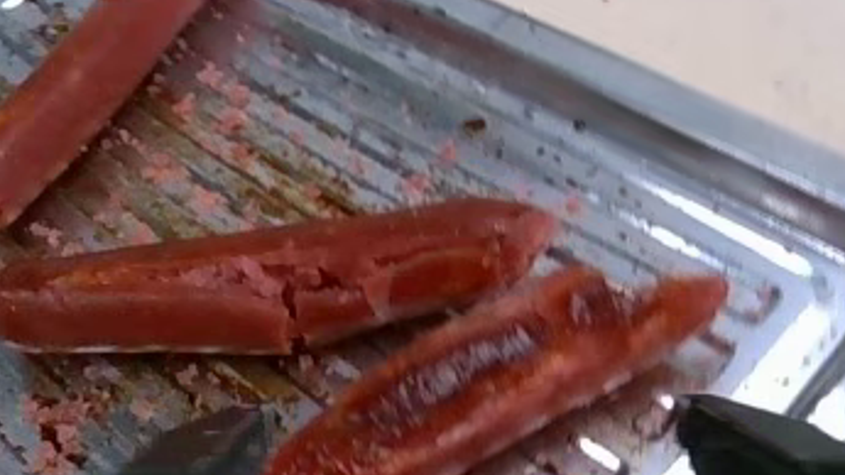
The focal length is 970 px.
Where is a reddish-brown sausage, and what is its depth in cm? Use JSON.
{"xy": [35, 135], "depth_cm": 17.6}
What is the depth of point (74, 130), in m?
0.181
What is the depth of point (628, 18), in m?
0.192
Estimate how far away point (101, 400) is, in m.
0.154
